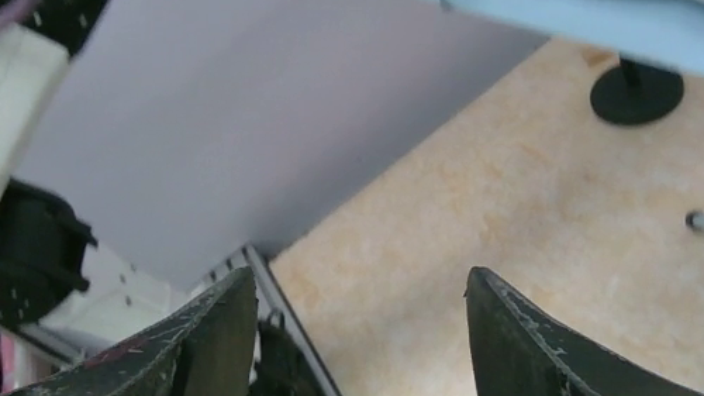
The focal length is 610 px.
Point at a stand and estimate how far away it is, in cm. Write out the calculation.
Pixel: (637, 95)
Edge pixels: (595, 84), (674, 107)
Apparent size = sqrt((674 - 595)**2 + (107 - 84)**2) = 82 px
Real size ~ 10.6 cm
Distance = focal length * real size / apparent size = 610 * 10.6 / 82 = 78.9 cm
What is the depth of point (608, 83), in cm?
79.9
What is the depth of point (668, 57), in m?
0.20
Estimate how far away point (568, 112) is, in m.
0.82
